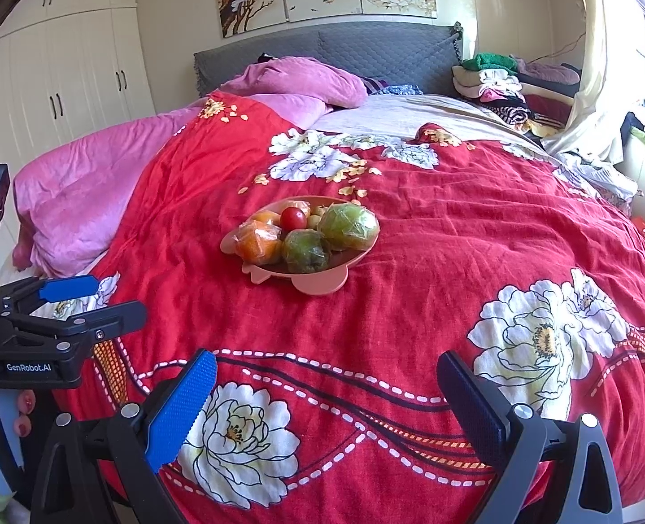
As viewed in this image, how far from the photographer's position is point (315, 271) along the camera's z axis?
0.243m

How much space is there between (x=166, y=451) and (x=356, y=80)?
4.075ft

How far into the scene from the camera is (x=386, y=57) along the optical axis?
1564 millimetres

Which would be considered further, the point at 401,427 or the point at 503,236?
the point at 503,236

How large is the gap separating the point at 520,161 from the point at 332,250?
1.598ft

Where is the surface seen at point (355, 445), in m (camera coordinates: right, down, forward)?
(0.020, 0.108, 0.135)

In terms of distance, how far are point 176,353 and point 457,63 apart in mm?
2294

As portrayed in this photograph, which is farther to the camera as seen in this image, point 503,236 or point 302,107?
point 302,107

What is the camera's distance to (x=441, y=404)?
14.5 cm

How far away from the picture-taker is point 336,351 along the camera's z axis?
0.626 feet

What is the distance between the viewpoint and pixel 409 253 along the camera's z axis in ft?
0.805

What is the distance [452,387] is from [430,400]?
75mm

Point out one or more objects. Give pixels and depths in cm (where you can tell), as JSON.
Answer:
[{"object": "small red tomato", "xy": [294, 218], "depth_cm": 27.9}, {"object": "pink blanket", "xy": [92, 197]}, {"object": "pink plate", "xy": [320, 284], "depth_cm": 22.3}]

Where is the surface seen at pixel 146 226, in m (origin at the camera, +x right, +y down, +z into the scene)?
(-0.295, -0.063, 0.392)

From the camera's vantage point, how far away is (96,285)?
189mm

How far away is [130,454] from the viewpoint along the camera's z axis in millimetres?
44

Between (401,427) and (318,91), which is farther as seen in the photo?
(318,91)

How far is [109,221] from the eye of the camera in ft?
1.179
